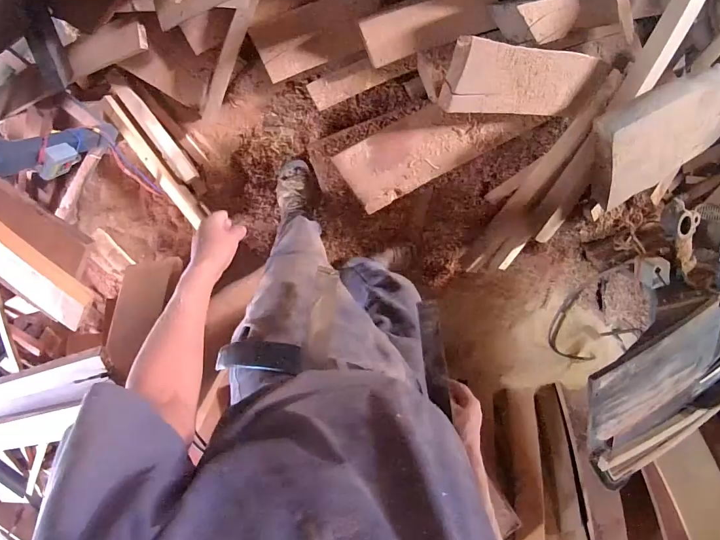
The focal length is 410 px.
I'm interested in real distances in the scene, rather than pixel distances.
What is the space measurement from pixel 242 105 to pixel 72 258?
843 mm

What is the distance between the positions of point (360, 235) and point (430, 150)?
1.501 feet

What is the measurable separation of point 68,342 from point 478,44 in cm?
172.4

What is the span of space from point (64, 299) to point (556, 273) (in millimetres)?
1433

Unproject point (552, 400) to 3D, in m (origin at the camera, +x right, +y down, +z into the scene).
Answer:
(0.745, 0.483, 1.360)

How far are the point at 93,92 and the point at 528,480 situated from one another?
6.550 ft

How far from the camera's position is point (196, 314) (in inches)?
18.08

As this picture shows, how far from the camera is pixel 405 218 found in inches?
54.69

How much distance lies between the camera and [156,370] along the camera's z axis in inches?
14.55

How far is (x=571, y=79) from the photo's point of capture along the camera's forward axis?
2.973 ft

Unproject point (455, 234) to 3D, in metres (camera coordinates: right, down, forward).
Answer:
(0.332, -0.127, 1.373)

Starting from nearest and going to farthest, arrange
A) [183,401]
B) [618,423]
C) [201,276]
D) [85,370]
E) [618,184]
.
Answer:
1. [183,401]
2. [201,276]
3. [85,370]
4. [618,423]
5. [618,184]

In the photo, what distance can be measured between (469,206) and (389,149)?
483mm

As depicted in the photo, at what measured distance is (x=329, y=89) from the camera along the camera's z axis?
1.096m

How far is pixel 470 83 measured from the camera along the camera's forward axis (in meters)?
0.806

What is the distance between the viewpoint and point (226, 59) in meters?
0.957

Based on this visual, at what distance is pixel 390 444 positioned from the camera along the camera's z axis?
0.317 m

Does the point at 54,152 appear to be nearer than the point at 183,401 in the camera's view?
No

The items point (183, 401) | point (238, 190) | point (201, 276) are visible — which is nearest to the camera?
point (183, 401)

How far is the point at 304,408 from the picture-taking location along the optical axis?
36.1cm

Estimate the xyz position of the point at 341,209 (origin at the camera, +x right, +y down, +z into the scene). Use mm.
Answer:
(-57, -194, 1289)

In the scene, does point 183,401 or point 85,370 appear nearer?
point 183,401
